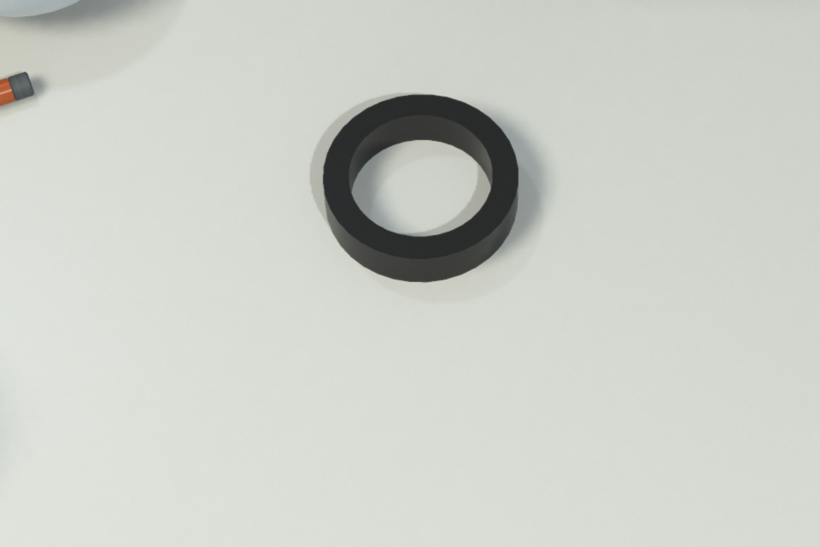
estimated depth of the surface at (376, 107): 1.24 meters
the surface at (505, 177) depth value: 1.21 meters
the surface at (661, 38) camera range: 1.29 meters
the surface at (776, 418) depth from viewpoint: 1.17 meters
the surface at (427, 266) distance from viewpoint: 1.20 meters
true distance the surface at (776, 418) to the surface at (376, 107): 0.27 meters
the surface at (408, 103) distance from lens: 1.24 meters
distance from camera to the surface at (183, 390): 1.18 meters
